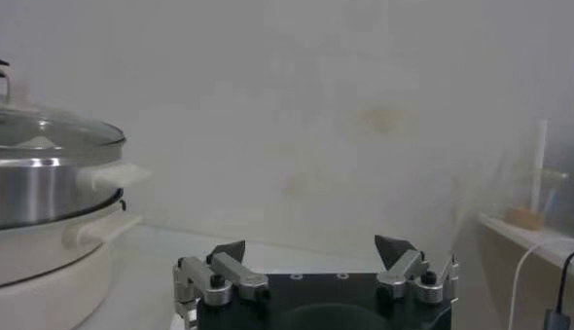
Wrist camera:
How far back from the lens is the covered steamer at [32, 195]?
About 29.4 cm
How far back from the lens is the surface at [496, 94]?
About 69.0 cm
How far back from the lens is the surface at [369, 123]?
About 69.3 cm
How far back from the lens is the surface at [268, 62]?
About 67.2 cm
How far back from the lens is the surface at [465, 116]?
About 69.5 cm
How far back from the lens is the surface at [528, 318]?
About 72.2 cm
